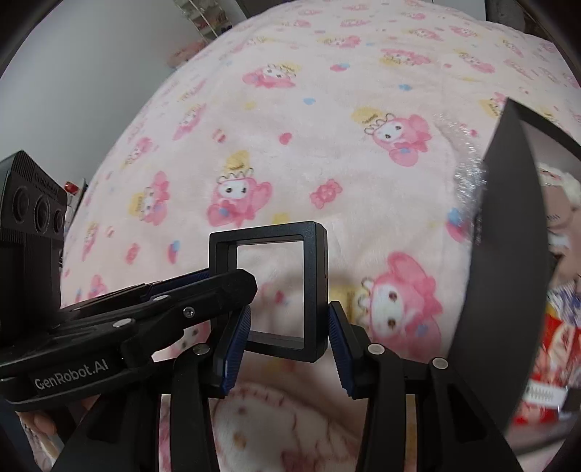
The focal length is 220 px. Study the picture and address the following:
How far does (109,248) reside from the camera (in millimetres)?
281

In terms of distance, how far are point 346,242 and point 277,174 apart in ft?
0.339

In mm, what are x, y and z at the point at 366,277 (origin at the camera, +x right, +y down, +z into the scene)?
(62, 23, 168)

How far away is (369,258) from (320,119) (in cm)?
17.2

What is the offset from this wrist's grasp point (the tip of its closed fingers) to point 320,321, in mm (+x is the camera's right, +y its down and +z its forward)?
(15, -1, -27)

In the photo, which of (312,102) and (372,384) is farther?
(312,102)

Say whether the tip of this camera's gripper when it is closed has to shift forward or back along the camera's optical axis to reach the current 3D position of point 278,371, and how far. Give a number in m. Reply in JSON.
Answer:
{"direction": "forward", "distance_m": 0.036}

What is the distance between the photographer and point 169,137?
0.325m

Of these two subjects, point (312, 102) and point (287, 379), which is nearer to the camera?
point (287, 379)

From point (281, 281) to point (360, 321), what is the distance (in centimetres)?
7.4

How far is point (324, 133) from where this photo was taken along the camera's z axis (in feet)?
0.736

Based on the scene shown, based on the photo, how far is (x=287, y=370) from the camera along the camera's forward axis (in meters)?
0.163

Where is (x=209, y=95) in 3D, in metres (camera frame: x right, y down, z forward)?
(-0.135, -0.263, 0.302)

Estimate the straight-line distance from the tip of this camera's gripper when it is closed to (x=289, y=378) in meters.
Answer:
0.076

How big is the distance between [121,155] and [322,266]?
1.867ft

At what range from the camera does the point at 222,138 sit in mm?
268

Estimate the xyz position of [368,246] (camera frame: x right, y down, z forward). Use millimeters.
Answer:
(66, -2, 175)

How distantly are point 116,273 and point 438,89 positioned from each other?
20.89 inches

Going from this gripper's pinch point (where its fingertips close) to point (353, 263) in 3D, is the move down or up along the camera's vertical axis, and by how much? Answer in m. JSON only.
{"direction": "up", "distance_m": 0.024}

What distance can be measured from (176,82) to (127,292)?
2.249 ft

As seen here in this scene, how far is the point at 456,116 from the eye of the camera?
0.573ft

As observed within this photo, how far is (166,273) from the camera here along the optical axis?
239mm

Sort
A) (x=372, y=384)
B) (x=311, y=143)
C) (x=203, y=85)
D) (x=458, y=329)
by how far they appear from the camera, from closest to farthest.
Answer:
(x=372, y=384)
(x=458, y=329)
(x=311, y=143)
(x=203, y=85)

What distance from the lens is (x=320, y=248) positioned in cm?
11.0

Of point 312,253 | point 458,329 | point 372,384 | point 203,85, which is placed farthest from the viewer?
point 203,85

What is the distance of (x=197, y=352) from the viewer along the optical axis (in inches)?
2.82

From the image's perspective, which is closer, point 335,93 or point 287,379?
point 287,379
